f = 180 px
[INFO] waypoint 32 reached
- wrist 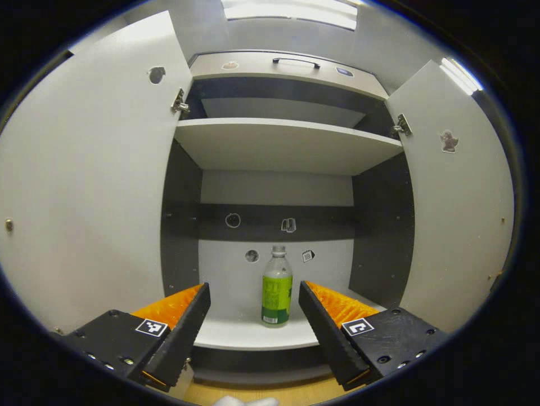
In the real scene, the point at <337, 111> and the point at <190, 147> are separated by 0.385 m, point to point.
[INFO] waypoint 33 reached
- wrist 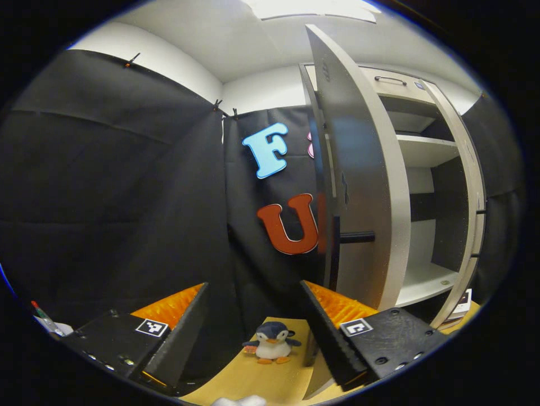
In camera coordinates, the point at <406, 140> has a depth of 0.300 m.
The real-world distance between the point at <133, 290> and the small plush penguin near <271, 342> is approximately 0.535 m.
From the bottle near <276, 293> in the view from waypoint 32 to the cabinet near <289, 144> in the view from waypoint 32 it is 0.329 m.
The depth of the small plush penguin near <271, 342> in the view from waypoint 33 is 0.434 m.
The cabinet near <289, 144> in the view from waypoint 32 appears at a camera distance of 0.337 m.
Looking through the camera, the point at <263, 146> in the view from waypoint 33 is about 1.016 m away.
